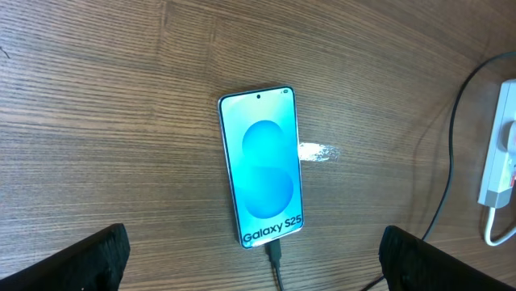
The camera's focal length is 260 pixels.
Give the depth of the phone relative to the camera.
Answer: 22.1cm.
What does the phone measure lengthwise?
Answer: 14.2cm.
